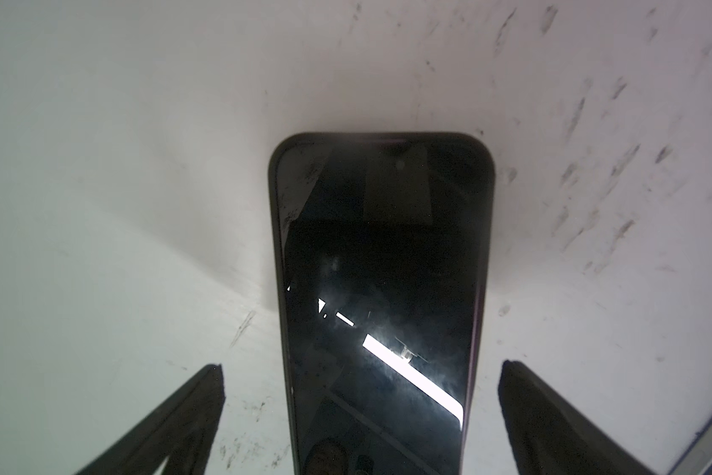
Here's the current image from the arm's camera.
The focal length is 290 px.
**I want to know the distance between the gripper fingertips and the phone at column 382, row 202. Report lengths in centimeters.**
5.6 cm.

